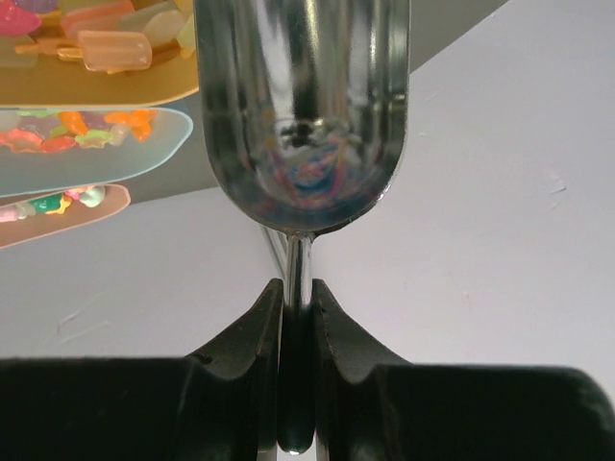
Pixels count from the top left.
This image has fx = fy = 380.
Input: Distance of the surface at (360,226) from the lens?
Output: 53.4 centimeters
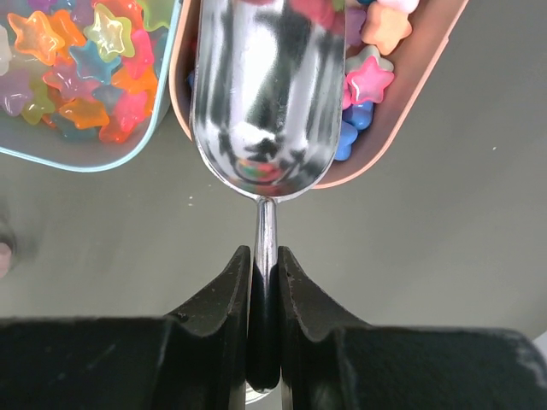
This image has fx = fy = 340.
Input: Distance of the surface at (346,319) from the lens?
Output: 8.0 centimeters
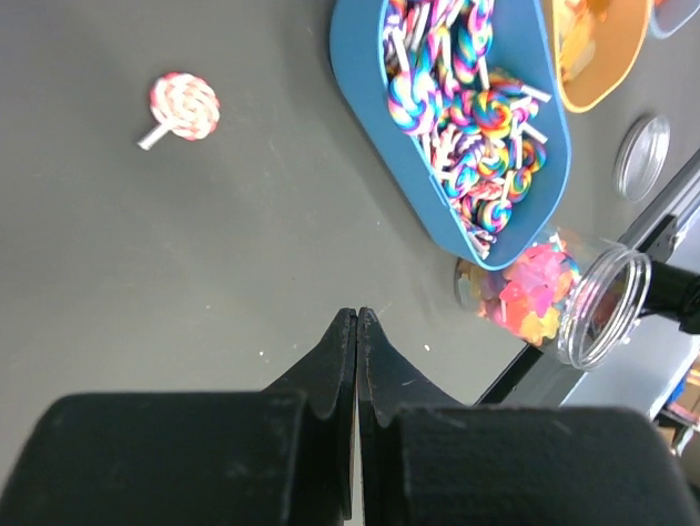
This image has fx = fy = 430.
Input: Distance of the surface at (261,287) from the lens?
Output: 22.5 centimeters
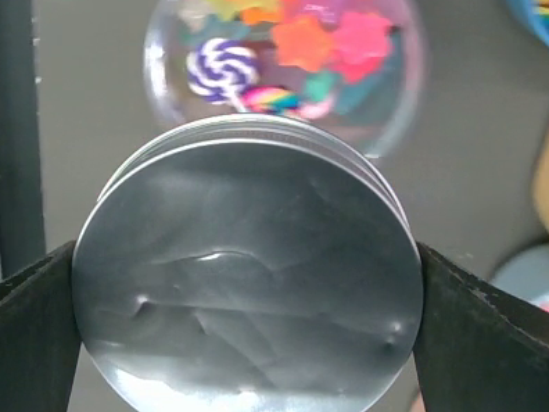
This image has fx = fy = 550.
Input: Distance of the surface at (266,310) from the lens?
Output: 12.6 centimeters
